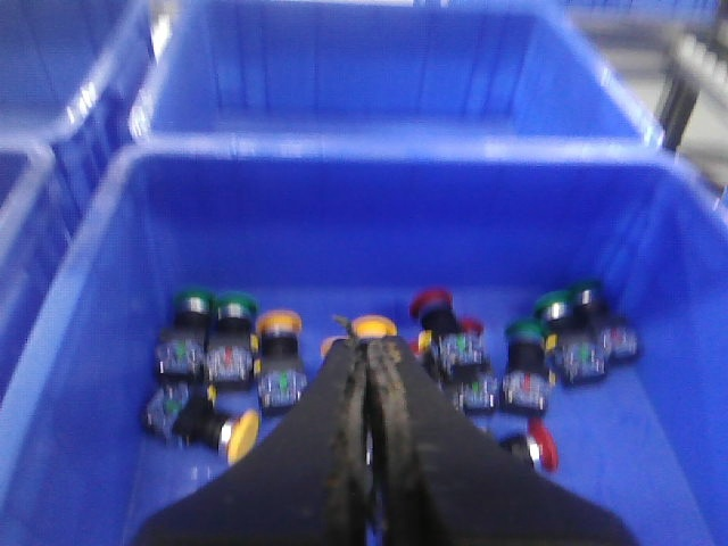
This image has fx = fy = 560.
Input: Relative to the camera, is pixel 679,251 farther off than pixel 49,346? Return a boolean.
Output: true
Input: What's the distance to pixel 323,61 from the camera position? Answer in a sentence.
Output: The camera sees pixel 323,61 at a depth of 69.4 cm.
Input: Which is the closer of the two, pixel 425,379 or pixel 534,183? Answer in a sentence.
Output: The nearer to the camera, of pixel 425,379 and pixel 534,183, is pixel 425,379.
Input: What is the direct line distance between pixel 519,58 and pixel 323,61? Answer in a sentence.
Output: A string stretched from pixel 519,58 to pixel 323,61 would measure 24.6 cm.
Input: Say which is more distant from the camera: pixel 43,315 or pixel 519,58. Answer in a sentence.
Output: When pixel 43,315 and pixel 519,58 are compared by camera distance, the farther is pixel 519,58.
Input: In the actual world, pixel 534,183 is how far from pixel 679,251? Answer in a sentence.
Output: The actual distance between pixel 534,183 and pixel 679,251 is close to 11.7 cm.
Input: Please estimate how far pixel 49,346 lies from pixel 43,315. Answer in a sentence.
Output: Taking depth into account, pixel 49,346 and pixel 43,315 are 2.0 cm apart.
